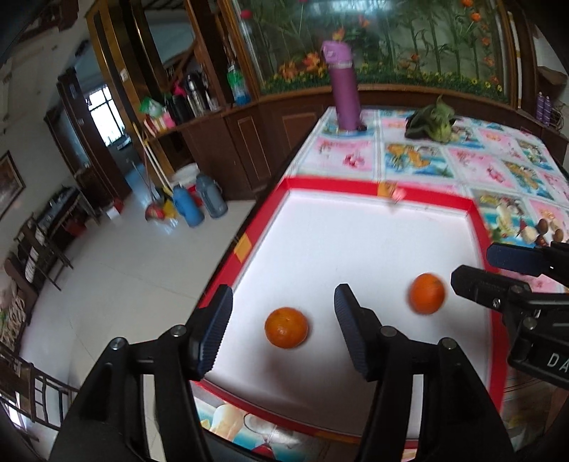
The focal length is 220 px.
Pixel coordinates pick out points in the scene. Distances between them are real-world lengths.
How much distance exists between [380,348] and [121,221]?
2919 millimetres

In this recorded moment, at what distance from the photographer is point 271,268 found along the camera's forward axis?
214 millimetres

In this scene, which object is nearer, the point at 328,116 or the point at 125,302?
the point at 328,116

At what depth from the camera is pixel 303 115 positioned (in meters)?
1.179

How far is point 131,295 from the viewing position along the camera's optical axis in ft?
4.096

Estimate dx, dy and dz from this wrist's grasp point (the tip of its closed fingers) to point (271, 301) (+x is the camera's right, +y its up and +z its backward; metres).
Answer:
(-0.009, -0.025, -0.058)

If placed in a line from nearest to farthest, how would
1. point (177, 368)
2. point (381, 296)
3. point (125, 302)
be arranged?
point (177, 368) < point (381, 296) < point (125, 302)

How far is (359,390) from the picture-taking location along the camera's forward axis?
0.392 ft

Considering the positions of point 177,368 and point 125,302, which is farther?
point 125,302

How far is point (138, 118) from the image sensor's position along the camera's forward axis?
1357 millimetres

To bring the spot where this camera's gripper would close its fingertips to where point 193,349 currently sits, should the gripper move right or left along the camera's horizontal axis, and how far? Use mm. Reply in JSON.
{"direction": "left", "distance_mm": 32}

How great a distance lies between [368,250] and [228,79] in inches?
54.57

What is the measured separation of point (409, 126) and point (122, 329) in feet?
5.605

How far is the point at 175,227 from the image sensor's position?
1.695 meters

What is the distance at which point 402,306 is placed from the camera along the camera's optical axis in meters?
0.156

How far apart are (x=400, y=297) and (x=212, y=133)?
1.446m

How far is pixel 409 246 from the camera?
197mm

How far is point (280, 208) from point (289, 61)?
124.4 cm

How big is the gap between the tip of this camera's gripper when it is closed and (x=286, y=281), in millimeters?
71

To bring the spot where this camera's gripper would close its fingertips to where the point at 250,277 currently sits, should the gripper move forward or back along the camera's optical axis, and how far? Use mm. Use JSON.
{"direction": "forward", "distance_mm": 82}

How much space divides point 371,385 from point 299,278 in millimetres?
115

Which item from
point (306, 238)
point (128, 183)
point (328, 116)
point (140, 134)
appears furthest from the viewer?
point (128, 183)

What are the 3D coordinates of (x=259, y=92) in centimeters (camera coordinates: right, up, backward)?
(-14.5, 90.9, -118.0)

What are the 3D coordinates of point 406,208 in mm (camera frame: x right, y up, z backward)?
(152, 32, -234)

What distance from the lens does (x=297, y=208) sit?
27.2 centimetres

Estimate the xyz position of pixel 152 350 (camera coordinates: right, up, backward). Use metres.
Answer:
(-0.050, -0.045, -0.065)

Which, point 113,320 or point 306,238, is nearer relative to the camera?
point 306,238
